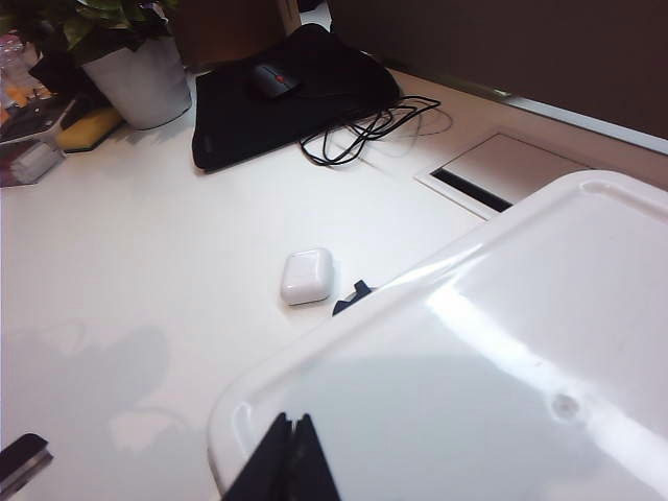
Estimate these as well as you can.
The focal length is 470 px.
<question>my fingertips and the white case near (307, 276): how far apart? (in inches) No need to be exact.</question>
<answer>12 inches</answer>
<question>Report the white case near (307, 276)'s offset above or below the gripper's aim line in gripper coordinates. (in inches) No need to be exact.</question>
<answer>down by 6 inches</answer>
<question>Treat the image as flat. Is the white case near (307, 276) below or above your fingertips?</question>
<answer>above</answer>
